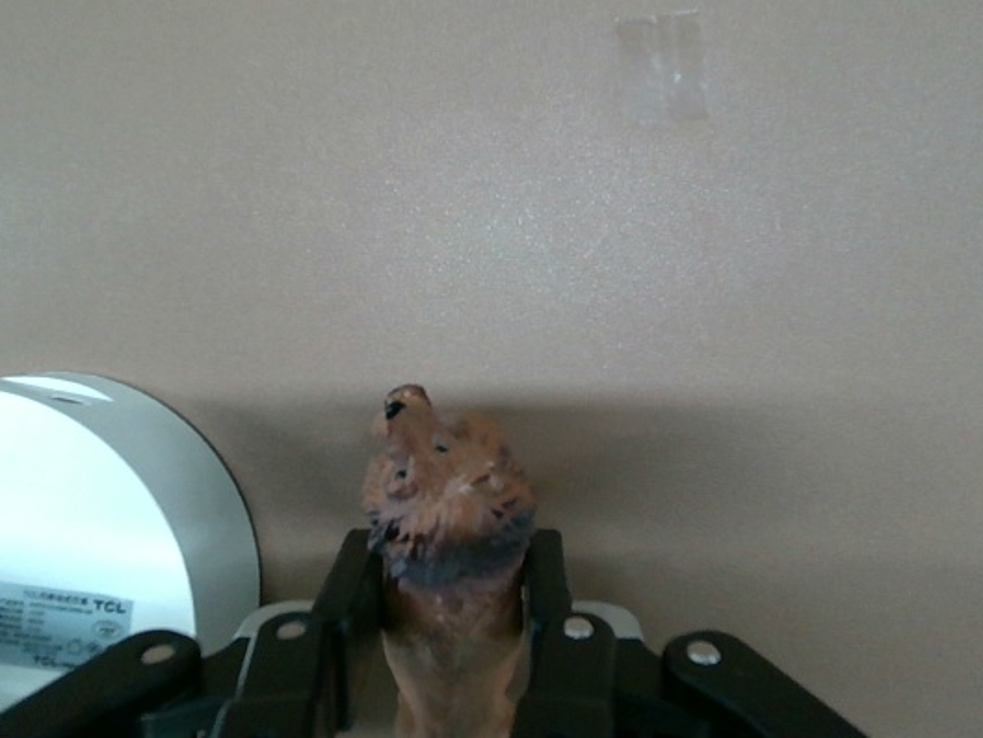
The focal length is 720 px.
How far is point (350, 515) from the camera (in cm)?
19.6
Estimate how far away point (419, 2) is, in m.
0.20
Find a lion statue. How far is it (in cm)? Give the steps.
Pixel: (446, 502)
Opposite edges: (383, 562), (523, 562)
Apparent size = 523 - 383 = 140 px
Physical size ≈ 2.7 cm
Depth = focal length · physical size / apparent size = 720 · 2.7 / 140 = 13.9 cm
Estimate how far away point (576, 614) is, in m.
0.12
